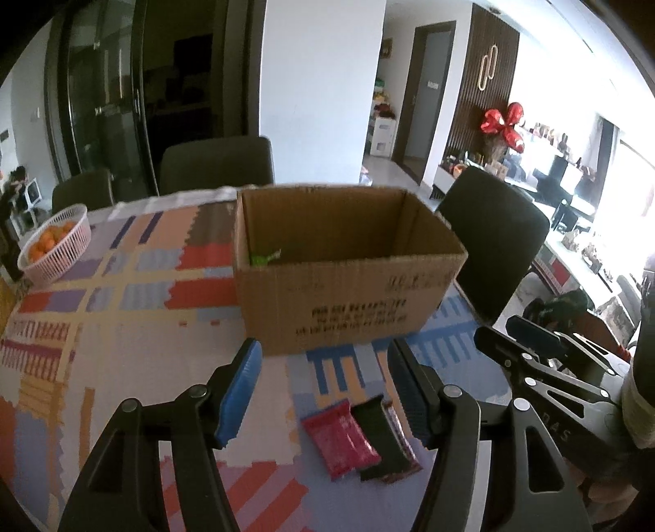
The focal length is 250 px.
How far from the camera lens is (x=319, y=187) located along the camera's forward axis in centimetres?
30.1

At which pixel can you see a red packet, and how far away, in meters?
[338,442], 0.215 meters

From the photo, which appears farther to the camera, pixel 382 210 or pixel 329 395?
pixel 382 210

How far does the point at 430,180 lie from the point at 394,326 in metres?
2.619

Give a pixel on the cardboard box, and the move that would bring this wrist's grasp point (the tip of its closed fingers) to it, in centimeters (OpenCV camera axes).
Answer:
(348, 295), offset (2.3, -1.9, 10.2)

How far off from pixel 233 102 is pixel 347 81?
65.7 cm

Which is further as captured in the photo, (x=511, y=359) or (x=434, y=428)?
(x=511, y=359)

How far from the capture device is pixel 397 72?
258.3cm

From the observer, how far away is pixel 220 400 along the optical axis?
0.071 m

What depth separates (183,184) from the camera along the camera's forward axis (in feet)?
2.157

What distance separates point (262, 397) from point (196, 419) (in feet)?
0.726

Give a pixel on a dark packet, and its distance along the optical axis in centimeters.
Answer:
(377,438), 21.6 centimeters

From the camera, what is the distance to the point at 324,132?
1220mm

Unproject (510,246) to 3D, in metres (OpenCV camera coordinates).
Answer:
(0.535, -0.090, 0.576)

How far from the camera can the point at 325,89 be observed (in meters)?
1.038

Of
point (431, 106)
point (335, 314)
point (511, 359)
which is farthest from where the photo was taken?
point (431, 106)

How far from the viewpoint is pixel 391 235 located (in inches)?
14.99

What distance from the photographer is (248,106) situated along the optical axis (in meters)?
1.033

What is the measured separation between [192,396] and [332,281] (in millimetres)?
158

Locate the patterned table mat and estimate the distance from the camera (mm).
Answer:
[135, 327], 293 mm

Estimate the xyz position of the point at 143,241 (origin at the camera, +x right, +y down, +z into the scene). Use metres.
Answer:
(-0.389, -0.080, 0.436)
